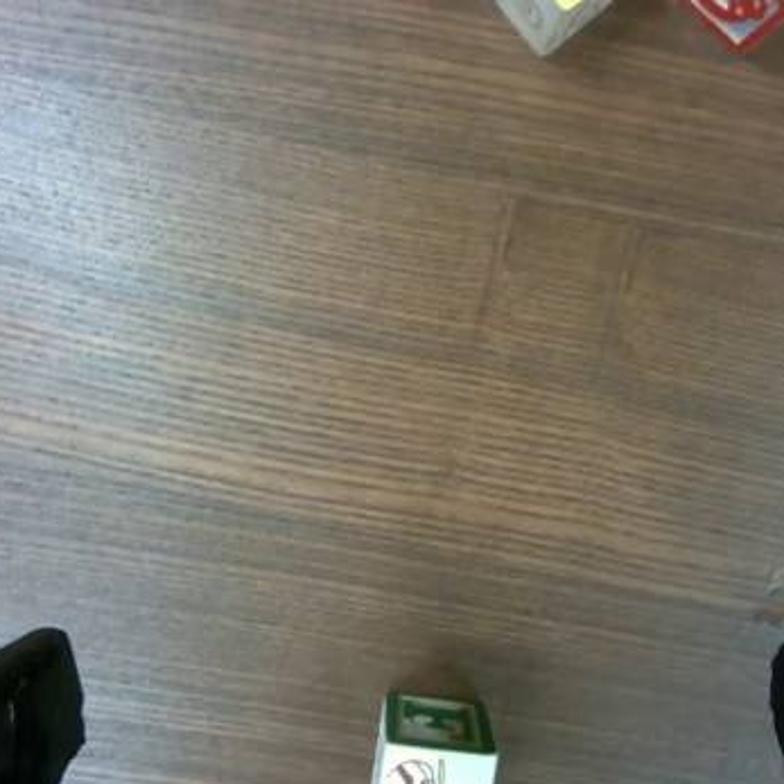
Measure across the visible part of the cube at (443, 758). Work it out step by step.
Actual size ≈ 3.0 cm
Edge pixels: (378, 751), (494, 764)
Size in the image = √((494 − 378)² + (764 − 751)²) = 117 px
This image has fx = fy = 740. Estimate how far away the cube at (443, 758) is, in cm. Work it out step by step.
Depth = focal length × actual size ÷ size in the image = 740 × 3.0 ÷ 117 = 19.0 cm
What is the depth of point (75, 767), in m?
0.213
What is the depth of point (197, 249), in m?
0.204
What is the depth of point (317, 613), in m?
0.212
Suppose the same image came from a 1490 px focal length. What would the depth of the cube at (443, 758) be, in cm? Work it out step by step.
Depth = focal length × actual size ÷ size in the image = 1490 × 3.0 ÷ 117 = 38.2 cm
